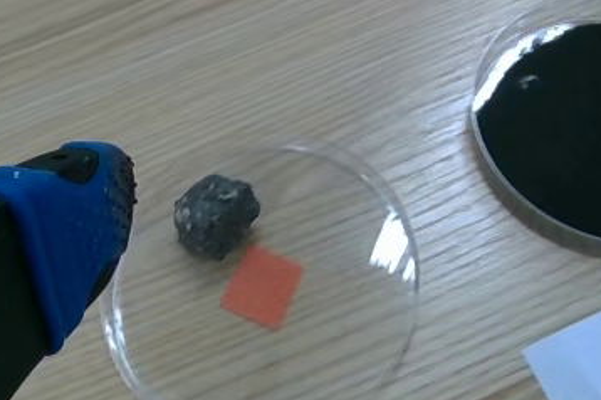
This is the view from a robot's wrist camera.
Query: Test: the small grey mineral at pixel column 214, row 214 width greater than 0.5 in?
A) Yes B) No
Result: A) Yes
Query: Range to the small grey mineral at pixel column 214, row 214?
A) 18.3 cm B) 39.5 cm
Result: A) 18.3 cm
